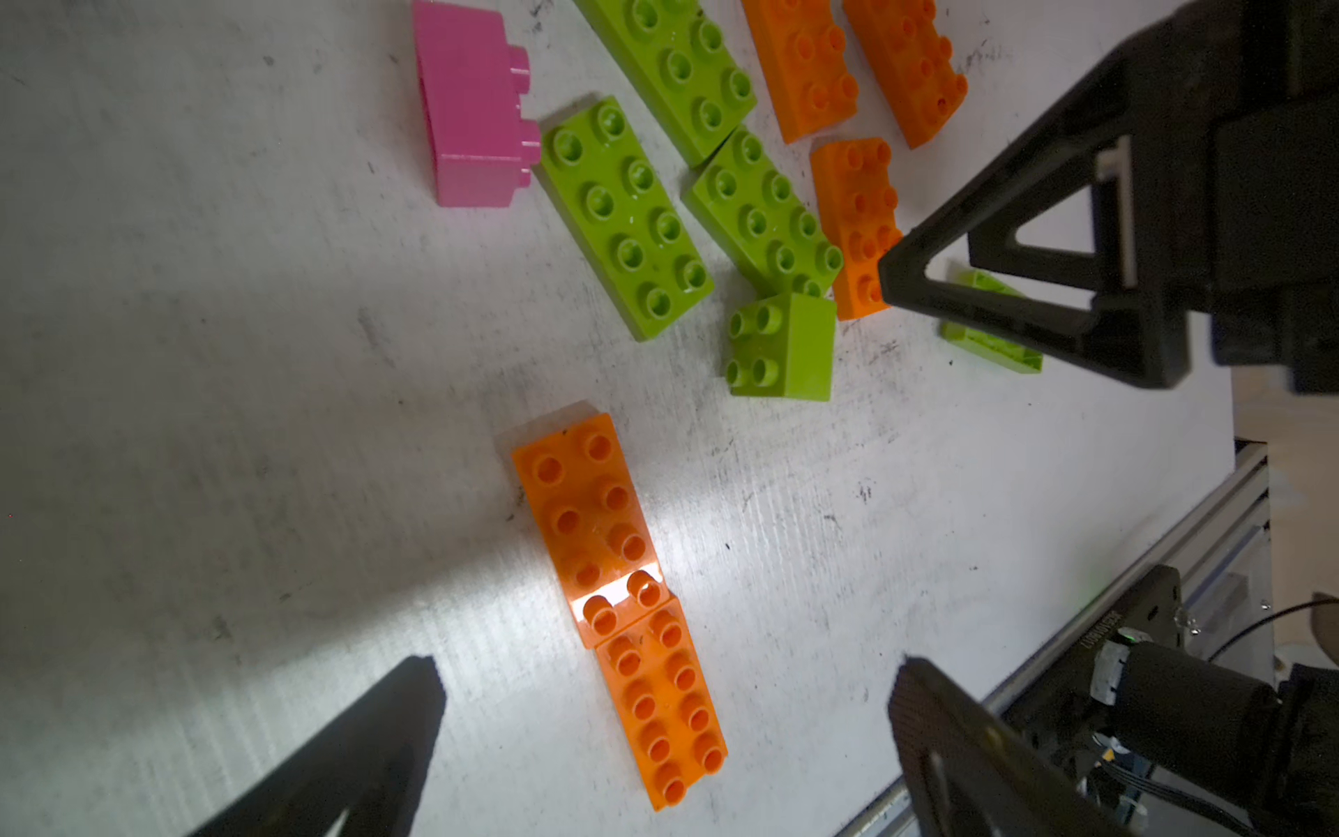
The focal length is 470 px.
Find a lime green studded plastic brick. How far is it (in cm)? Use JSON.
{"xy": [625, 218], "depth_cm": 14.4}
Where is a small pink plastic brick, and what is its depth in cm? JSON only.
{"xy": [475, 109], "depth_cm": 10.6}
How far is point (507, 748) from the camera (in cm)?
14.5
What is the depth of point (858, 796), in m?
0.21
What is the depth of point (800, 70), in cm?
16.9
